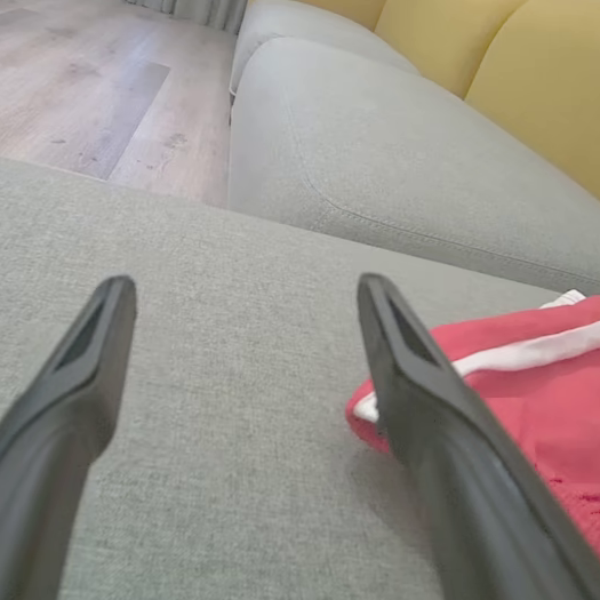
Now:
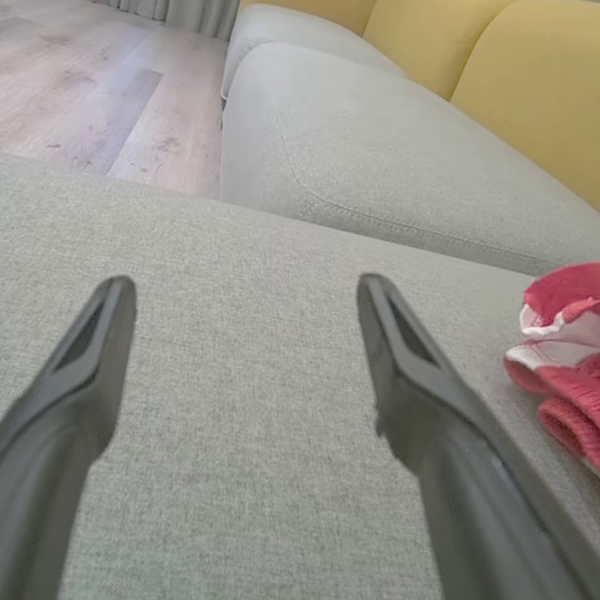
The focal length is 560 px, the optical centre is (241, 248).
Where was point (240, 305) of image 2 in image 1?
[258, 339]
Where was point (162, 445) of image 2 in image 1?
[172, 522]
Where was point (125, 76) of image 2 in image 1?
[131, 69]
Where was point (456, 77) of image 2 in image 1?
[471, 74]
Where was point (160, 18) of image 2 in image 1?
[168, 11]
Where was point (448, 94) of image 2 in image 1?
[463, 92]
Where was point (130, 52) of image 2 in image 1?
[137, 45]
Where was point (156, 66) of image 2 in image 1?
[163, 60]
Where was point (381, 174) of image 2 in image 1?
[399, 179]
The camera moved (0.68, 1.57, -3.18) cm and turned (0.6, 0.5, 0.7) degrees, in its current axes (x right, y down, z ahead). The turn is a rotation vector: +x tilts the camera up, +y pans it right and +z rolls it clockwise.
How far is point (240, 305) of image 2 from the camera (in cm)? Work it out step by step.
Match in image 1: (258, 339)
Lens distortion: small
With the camera's turn undone = (258, 339) rotated by (-0.6, -0.5, -0.7) degrees = (254, 345)
Disparity in y = 345 - 305 = 40 px
Pixels from centre = 345 - 248 = 97 px
Depth = (focal length * move down - pixels from centre * move ahead) / disparity = (560 * 1.57 - 97 * (-3.18)) / 40 = (879.2 - (-308.46)) / 40 = 1187.66 / 40 = 29.7 cm
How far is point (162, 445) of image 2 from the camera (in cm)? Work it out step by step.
Match in image 1: (172, 522)
Lens distortion: small
With the camera's turn undone = (172, 522) rotated by (-0.6, -0.5, -0.7) degrees = (170, 530)
Disparity in y = 530 - 445 = 85 px
Pixels from centre = 530 - 248 = 282 px
Depth = (focal length * move down - pixels from centre * move ahead) / disparity = (560 * 1.57 - 282 * (-3.18)) / 85 = (879.2 - (-896.76)) / 85 = 1775.96 / 85 = 20.9 cm
